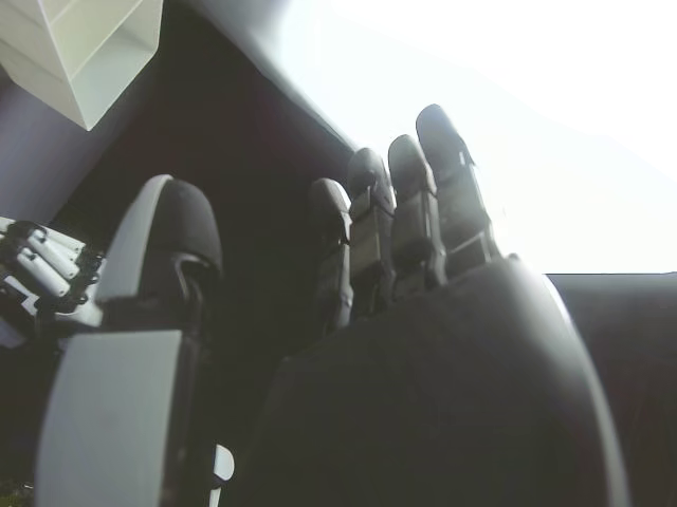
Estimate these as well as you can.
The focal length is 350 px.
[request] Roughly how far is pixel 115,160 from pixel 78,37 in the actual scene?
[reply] 61.3 centimetres
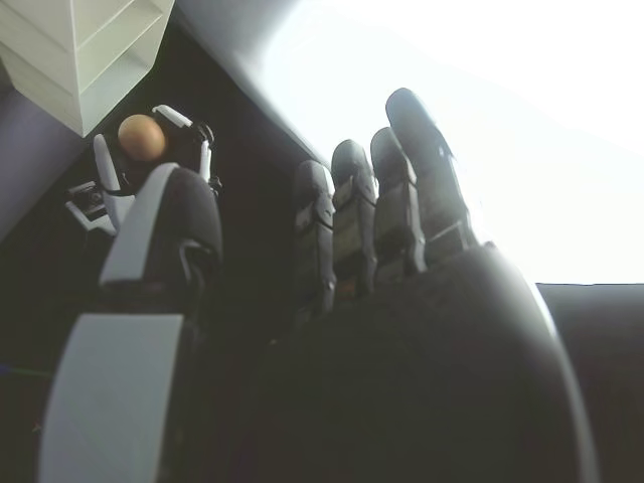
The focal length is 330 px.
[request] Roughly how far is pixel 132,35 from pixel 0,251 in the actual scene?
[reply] 65.7 centimetres
